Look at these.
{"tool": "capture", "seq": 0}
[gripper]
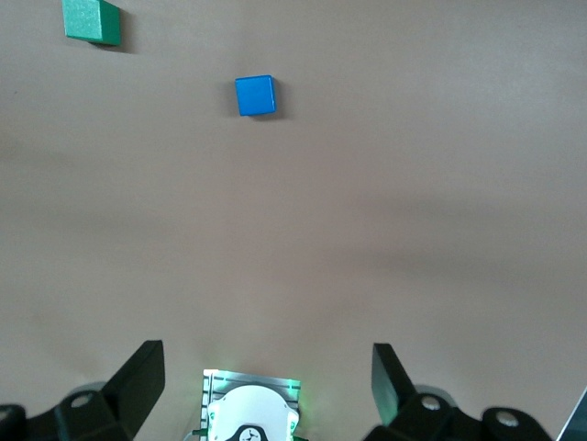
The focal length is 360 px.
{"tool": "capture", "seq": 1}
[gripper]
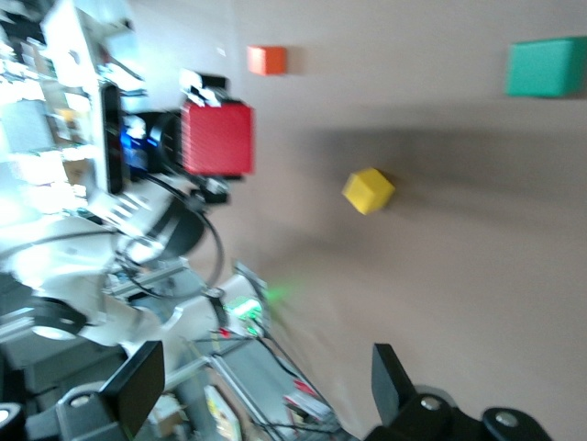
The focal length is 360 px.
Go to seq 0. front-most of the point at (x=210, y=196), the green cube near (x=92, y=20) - the green cube near (x=92, y=20)
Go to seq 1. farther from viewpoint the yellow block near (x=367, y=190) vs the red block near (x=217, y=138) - the yellow block
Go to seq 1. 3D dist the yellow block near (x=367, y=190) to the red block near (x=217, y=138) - 34.5 cm
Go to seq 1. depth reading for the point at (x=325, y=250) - 78.4 cm
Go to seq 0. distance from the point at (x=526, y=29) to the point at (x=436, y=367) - 59.7 cm
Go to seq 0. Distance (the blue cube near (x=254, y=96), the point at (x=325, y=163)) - 15.4 cm
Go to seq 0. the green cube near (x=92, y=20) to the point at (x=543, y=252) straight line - 78.0 cm
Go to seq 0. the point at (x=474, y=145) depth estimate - 55.5 cm
